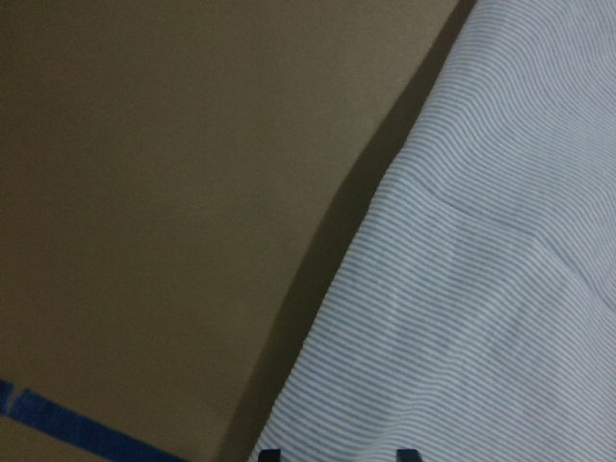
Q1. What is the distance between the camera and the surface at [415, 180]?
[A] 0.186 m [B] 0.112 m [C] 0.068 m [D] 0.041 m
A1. A

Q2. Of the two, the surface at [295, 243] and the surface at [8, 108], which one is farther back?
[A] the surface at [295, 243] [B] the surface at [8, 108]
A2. A

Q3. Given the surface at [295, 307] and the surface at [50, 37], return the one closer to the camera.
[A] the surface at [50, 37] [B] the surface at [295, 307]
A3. A

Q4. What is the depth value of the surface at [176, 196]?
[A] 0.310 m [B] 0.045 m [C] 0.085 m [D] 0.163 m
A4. D

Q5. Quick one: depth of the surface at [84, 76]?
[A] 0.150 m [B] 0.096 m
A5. A

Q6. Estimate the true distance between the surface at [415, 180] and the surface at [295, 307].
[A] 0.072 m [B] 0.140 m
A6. A

